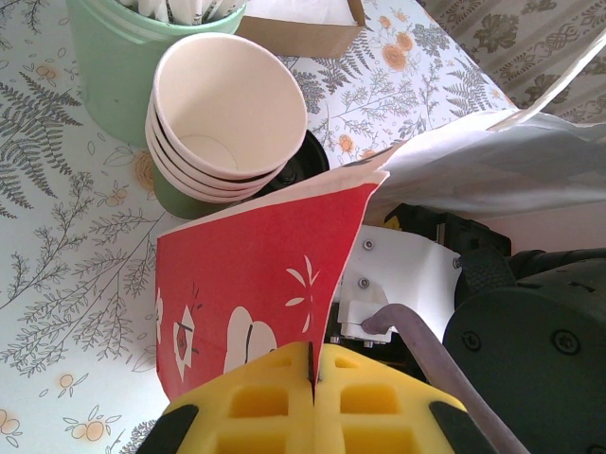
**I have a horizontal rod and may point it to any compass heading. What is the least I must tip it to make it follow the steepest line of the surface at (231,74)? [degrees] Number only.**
82

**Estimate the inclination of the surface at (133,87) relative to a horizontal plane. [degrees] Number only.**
89

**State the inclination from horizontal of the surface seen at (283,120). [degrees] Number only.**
77

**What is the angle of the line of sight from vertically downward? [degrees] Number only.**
29

